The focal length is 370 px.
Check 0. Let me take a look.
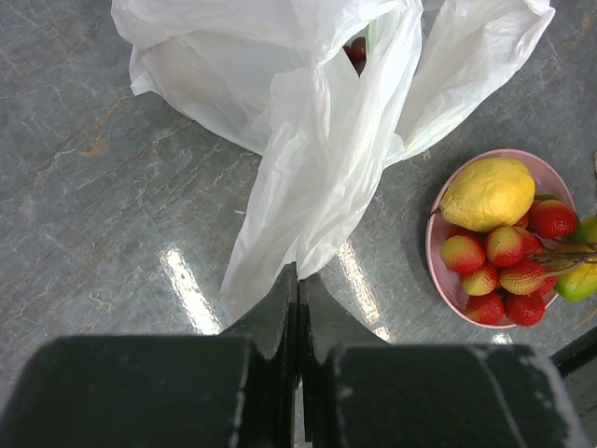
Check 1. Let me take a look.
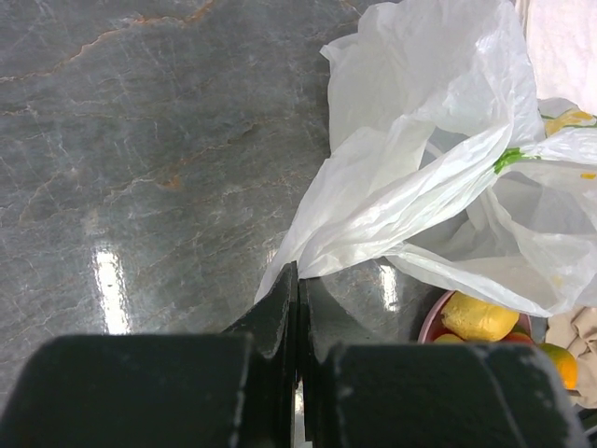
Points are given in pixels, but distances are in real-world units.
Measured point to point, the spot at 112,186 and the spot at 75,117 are 6.5 cm apart.
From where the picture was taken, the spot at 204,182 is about 35.7 cm away.
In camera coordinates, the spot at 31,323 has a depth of 30.7 cm.
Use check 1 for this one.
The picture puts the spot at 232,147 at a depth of 36.7 cm.
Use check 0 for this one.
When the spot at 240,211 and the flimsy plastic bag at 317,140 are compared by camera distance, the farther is the spot at 240,211.
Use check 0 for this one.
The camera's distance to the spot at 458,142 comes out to 41.3 cm.
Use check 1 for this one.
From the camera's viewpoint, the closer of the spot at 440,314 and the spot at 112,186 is the spot at 112,186.
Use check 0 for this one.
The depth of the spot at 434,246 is 39.1 cm.
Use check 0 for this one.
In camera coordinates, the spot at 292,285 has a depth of 11.9 cm.
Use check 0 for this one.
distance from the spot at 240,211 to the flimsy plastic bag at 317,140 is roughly 22.5 cm
